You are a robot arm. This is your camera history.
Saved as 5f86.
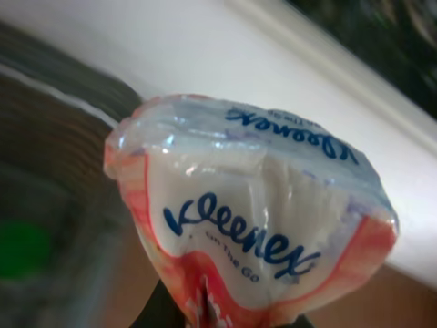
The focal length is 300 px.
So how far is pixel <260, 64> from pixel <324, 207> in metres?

0.41 m

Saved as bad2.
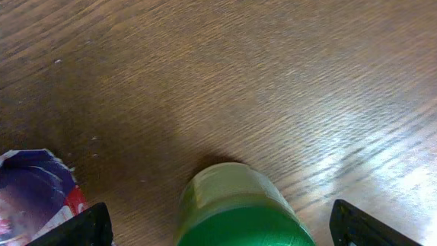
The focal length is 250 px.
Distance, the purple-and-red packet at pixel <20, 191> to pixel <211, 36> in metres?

0.13 m

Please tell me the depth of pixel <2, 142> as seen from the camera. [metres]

0.15 m

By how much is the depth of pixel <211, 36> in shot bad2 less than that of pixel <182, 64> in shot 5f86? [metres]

0.32 m

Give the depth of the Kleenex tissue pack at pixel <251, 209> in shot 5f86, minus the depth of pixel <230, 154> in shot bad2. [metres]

-0.10 m

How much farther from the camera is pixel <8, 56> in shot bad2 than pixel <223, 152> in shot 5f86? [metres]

0.08 m

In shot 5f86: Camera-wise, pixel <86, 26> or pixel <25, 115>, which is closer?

pixel <25, 115>

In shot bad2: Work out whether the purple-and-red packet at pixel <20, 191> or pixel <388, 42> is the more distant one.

pixel <388, 42>

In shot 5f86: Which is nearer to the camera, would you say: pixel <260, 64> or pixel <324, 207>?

pixel <324, 207>

